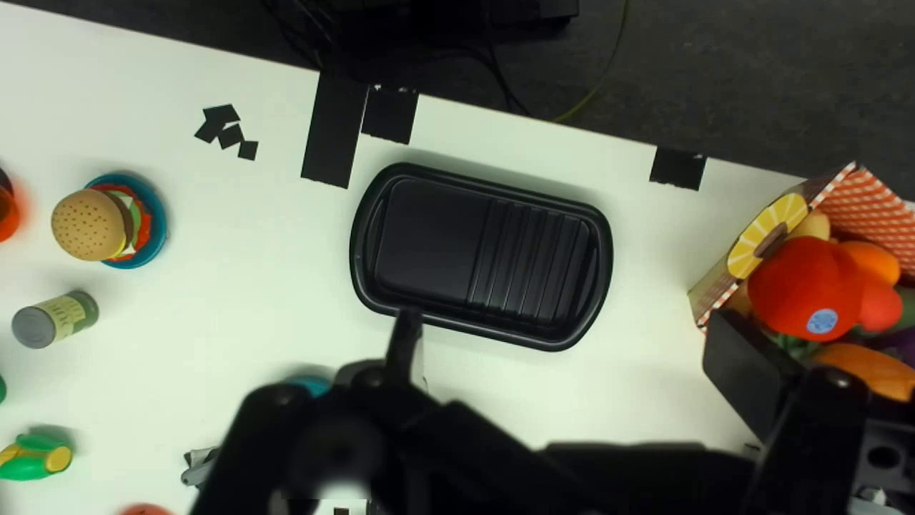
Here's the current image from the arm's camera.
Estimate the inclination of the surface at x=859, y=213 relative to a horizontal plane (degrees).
Approx. 78 degrees.

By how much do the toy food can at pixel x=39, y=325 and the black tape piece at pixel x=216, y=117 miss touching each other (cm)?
Approx. 20.7 centimetres.

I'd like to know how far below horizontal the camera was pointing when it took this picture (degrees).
Approx. 79 degrees.

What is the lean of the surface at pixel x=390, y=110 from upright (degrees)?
Approx. 88 degrees.

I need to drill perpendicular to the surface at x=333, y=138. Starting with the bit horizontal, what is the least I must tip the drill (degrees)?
Approx. 90 degrees.

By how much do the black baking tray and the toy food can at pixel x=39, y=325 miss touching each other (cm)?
Approx. 28.2 centimetres.

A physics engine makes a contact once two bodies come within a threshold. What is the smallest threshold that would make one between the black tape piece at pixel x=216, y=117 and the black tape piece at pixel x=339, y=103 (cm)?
Approx. 7.2 centimetres.

